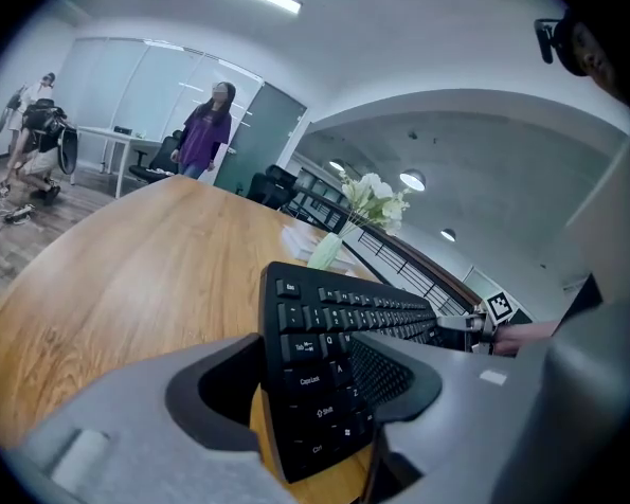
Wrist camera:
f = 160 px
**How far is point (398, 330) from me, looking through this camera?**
14.7cm

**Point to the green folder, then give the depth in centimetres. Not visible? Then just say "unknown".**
unknown

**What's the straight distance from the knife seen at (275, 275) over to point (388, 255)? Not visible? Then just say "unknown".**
unknown

